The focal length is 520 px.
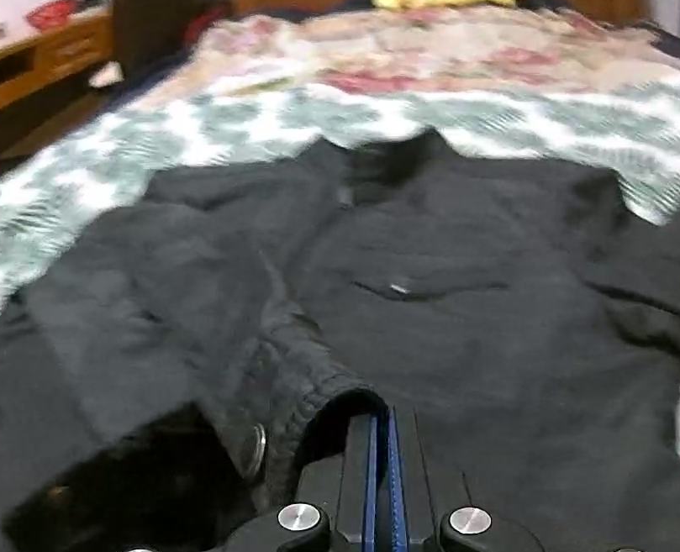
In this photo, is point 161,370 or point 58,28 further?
point 58,28

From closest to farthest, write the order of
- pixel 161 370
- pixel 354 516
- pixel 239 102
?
pixel 354 516
pixel 161 370
pixel 239 102

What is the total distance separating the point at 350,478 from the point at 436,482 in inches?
0.64

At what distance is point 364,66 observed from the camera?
1.09 m

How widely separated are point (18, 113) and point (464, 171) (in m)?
1.54

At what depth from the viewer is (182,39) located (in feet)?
5.00

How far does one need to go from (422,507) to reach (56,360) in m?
0.34

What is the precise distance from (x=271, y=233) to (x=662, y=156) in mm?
441

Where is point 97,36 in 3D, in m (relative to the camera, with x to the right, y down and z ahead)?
(-0.917, -0.885, 1.628)

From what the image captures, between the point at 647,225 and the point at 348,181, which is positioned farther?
the point at 348,181

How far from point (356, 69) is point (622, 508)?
105.7cm

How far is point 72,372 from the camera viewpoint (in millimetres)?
321

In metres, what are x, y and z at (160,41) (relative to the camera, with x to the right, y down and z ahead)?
(-0.554, -0.710, 1.397)

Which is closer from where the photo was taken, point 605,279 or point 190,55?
point 605,279

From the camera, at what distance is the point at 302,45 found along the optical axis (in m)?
1.37

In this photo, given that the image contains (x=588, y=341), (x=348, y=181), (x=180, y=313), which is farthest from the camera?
(x=348, y=181)

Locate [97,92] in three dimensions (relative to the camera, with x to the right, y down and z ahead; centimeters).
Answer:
(-85.9, -63.8, 159.4)

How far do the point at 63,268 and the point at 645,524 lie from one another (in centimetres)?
47.3

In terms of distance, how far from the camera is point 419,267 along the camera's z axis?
379mm

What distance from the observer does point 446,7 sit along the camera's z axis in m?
1.37

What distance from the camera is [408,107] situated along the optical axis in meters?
0.76

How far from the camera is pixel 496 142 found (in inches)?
23.20

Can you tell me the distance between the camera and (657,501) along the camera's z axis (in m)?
0.18
